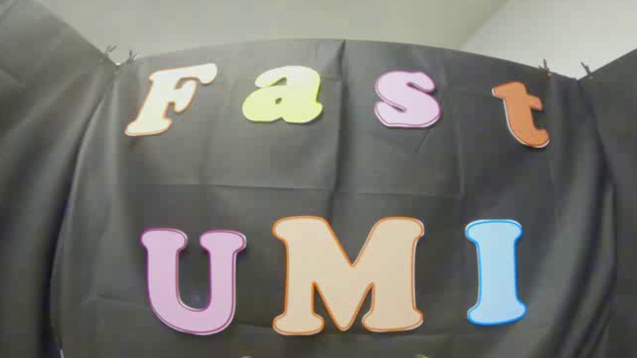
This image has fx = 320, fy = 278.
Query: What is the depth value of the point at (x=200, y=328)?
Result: The depth is 65.2 cm.
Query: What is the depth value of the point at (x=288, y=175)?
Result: The depth is 78.2 cm.
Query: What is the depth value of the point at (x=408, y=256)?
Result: The depth is 68.3 cm.
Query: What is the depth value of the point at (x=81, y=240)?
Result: The depth is 74.9 cm.
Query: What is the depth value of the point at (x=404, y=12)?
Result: The depth is 204.9 cm.
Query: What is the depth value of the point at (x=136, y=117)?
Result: The depth is 89.7 cm.
